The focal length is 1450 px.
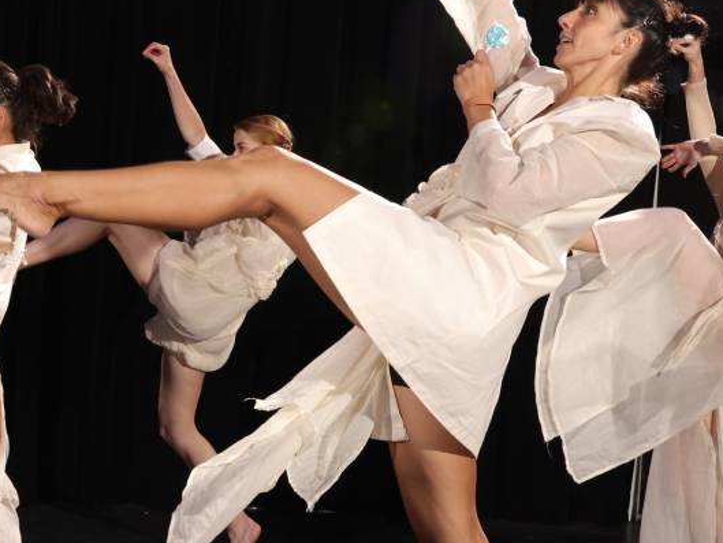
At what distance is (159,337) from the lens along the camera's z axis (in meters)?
4.32

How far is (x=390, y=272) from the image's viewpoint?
7.62ft

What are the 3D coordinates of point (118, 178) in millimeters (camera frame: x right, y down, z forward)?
(-365, -140, 2155)

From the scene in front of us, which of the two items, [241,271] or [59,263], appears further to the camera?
[59,263]

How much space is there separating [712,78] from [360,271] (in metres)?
3.67

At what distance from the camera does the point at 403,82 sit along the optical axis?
557cm

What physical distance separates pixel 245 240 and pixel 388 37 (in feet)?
5.59

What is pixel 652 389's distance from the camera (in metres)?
3.59

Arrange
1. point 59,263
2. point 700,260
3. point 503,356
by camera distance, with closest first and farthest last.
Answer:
point 503,356 → point 700,260 → point 59,263

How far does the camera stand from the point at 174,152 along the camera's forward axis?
5.26m

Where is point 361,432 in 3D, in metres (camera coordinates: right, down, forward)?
(0.00, 0.30, 2.69)

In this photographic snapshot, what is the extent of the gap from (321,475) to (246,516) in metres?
1.81

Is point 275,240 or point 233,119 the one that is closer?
point 275,240

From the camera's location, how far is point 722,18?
216 inches

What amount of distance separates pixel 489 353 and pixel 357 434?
1.24 feet

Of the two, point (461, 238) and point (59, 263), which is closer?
point (461, 238)

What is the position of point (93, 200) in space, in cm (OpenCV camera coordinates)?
(-40, -11, 213)

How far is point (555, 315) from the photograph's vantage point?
10.8 ft

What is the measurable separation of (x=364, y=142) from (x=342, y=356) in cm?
292

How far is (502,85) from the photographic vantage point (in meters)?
2.91

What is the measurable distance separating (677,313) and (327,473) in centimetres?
145

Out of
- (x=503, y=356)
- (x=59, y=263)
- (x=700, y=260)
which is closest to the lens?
(x=503, y=356)

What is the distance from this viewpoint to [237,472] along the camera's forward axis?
2561mm
